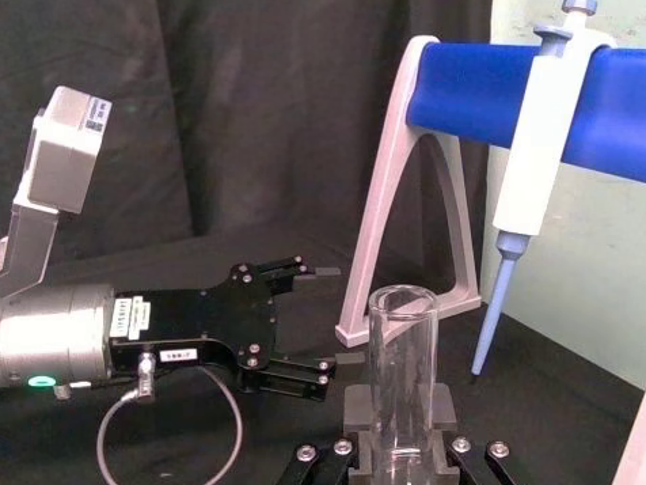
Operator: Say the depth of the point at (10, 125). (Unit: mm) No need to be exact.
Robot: approx. 632 millimetres
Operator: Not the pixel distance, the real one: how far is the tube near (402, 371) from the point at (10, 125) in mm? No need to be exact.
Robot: approx. 645 millimetres
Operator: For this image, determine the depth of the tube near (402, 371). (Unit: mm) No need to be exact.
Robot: approx. 139 millimetres
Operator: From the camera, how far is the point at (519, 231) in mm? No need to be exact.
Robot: approx. 313 millimetres
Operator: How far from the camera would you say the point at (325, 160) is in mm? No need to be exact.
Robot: approx. 821 millimetres
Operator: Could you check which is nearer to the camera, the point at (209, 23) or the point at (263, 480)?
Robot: the point at (263, 480)
